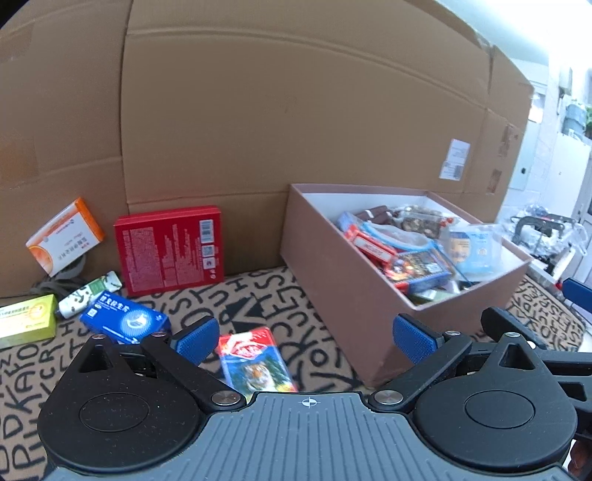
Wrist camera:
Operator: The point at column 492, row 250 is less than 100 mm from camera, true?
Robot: no
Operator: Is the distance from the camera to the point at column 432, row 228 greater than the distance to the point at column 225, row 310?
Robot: yes
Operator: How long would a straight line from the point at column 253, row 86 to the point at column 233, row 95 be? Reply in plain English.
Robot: Best guess: 27 mm.
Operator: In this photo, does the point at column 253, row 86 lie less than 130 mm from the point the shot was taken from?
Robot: no
